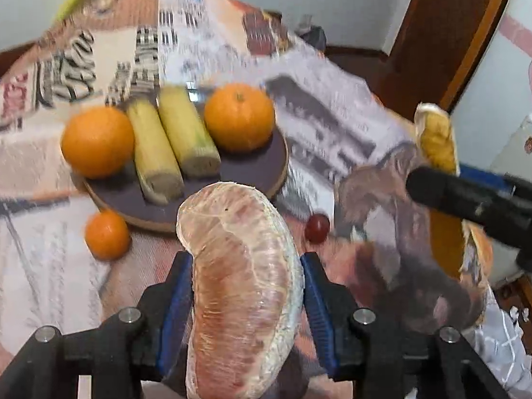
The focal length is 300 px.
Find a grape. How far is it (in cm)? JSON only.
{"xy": [316, 227], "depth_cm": 22.4}
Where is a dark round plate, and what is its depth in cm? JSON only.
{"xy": [248, 174], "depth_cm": 26.9}
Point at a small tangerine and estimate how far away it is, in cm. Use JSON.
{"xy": [107, 235], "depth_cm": 18.3}
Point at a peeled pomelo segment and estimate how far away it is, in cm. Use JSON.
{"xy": [242, 288], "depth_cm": 9.8}
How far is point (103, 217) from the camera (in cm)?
18.8
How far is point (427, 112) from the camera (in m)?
0.123
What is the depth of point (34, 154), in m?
0.236
